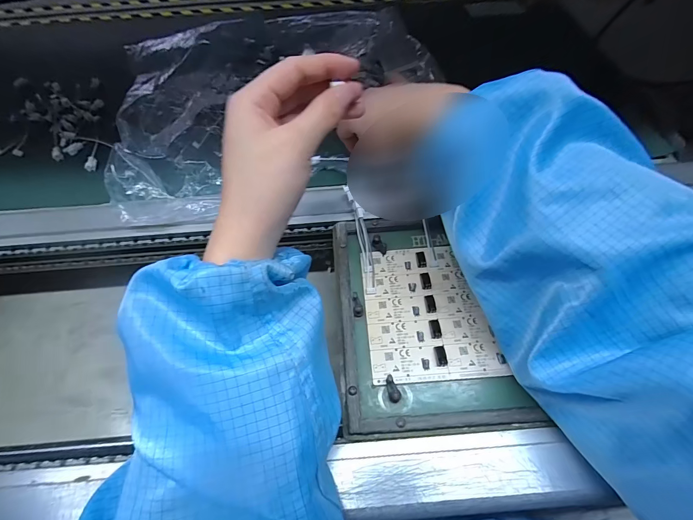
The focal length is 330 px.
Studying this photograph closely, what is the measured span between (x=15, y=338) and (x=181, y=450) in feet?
1.40

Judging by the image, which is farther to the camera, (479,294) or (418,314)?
(418,314)

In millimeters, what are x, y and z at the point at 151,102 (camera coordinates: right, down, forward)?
(-238, -191, 400)

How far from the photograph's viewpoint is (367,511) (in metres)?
0.23

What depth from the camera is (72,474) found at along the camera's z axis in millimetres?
244

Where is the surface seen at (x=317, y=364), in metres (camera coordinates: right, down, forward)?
(-0.018, 0.064, 0.202)

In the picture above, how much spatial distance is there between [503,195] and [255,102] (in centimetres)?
17.1

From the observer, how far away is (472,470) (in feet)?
0.77

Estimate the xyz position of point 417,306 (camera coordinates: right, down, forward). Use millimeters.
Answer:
(67, 44, 308)

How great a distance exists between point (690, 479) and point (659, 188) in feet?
0.52

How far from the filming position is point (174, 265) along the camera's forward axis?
0.580 feet

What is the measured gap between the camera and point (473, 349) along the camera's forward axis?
0.29m

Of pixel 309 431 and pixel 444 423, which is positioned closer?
pixel 309 431

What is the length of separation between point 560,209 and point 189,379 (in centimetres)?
23.1

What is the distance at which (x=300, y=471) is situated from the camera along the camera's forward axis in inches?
6.94

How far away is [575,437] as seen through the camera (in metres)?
0.23

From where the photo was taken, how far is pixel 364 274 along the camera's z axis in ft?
1.07

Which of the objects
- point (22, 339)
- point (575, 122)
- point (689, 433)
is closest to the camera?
point (689, 433)

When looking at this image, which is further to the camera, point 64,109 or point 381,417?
point 64,109

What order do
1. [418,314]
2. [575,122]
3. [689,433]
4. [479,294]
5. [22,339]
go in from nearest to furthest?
[689,433] < [575,122] < [479,294] < [418,314] < [22,339]

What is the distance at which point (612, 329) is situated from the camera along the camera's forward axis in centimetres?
20.6

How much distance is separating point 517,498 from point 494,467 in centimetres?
2.2

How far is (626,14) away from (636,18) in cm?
2.9
